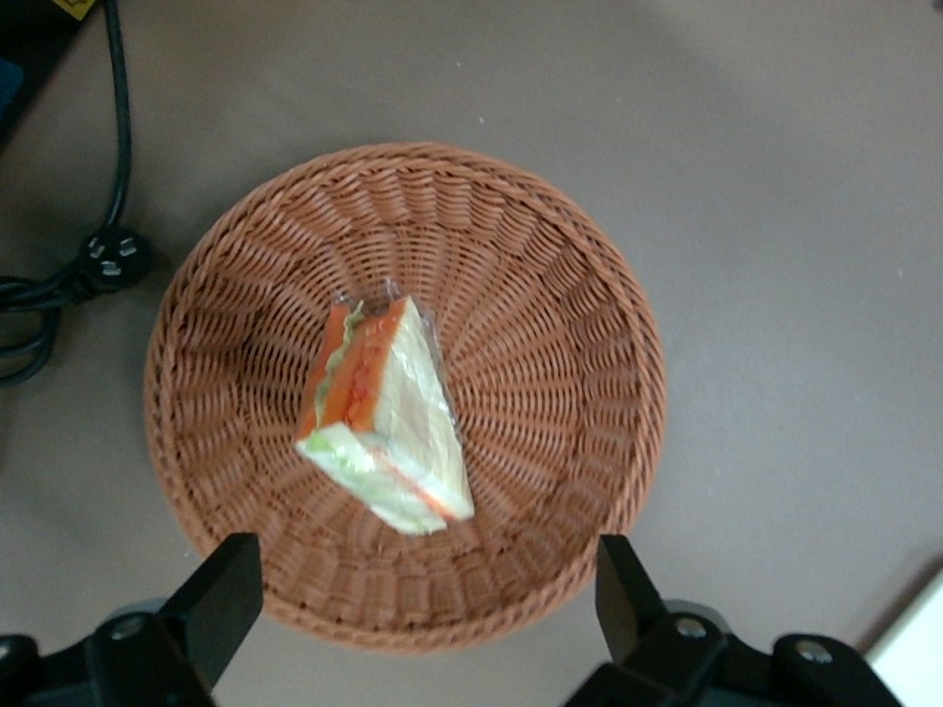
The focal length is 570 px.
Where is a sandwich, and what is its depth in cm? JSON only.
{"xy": [374, 420], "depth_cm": 24.4}
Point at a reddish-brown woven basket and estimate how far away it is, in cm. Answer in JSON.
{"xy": [545, 323], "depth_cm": 35.9}
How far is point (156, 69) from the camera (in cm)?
34.2
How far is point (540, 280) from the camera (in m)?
0.36
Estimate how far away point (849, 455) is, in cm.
40.0
